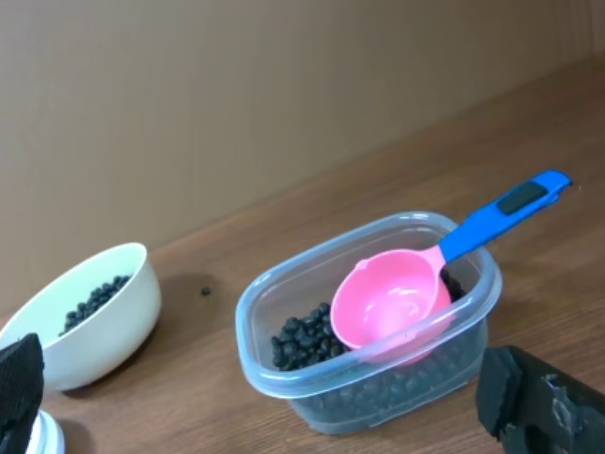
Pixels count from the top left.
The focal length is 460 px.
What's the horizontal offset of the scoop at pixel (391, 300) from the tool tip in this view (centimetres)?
right: 7.9
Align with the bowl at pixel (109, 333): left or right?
left
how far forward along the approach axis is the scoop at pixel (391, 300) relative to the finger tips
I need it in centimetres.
17.2
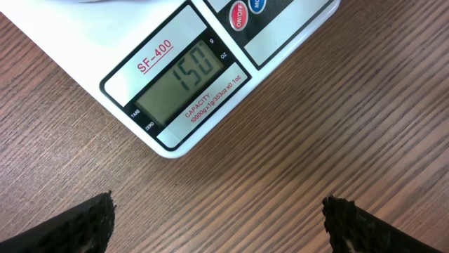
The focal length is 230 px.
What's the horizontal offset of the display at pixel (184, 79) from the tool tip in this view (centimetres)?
left: 2.3
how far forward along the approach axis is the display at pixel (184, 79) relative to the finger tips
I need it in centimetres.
5.8
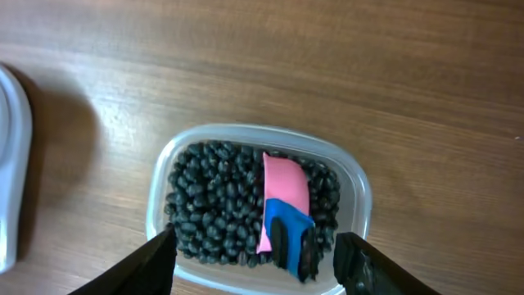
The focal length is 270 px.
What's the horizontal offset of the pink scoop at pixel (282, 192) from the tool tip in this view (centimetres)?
right: 1.6
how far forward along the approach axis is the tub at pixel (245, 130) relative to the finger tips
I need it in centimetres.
11.2
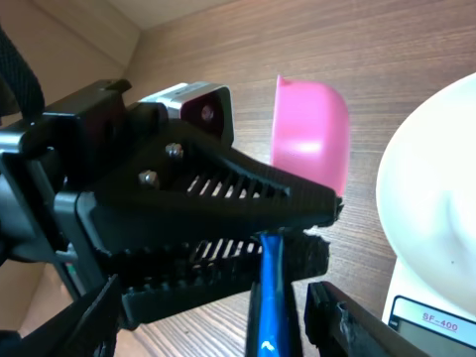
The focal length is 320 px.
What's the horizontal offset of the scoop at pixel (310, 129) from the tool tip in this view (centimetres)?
right: 3.7
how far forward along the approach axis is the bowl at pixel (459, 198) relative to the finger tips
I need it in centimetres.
15.3
